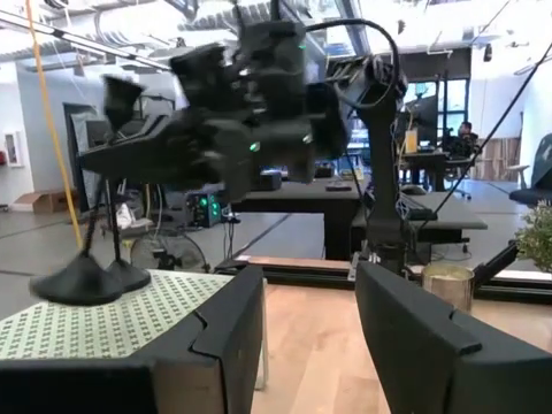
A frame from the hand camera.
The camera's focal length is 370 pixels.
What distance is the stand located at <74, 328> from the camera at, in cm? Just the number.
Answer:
34.2
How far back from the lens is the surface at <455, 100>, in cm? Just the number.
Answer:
481.1
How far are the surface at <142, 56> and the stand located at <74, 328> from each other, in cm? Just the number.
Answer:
570.8
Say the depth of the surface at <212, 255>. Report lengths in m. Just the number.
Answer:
3.444
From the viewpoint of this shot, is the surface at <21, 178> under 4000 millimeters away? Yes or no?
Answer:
No
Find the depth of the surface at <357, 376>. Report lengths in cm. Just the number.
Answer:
47.8
